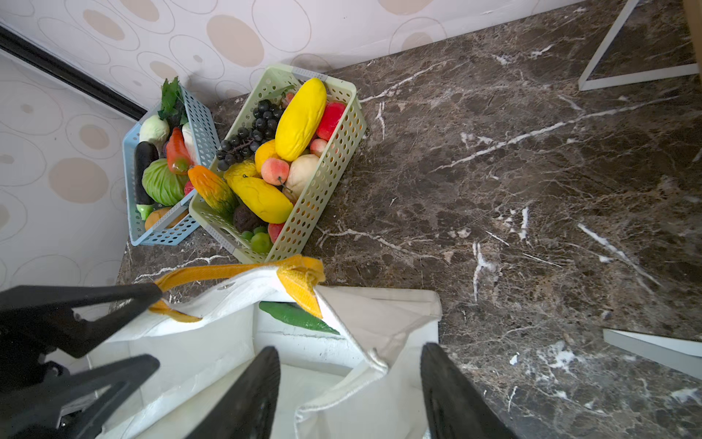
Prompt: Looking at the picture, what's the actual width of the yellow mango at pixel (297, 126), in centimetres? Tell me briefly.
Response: About 5.2 cm, judging by the image.

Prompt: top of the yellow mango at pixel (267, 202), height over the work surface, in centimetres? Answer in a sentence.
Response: It reaches 9.5 cm.

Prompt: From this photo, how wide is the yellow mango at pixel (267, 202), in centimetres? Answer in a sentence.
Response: I'd put it at 4.6 cm.

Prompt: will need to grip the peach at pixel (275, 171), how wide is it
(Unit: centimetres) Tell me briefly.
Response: Something like 4.1 cm.

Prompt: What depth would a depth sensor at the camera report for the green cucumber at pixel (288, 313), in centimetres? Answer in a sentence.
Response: It's about 38.1 cm away.

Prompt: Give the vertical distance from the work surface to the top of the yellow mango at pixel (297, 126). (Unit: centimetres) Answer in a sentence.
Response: Its top is 10.5 cm up.

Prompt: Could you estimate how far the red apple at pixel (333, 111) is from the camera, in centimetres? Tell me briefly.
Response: Close to 39.3 cm.

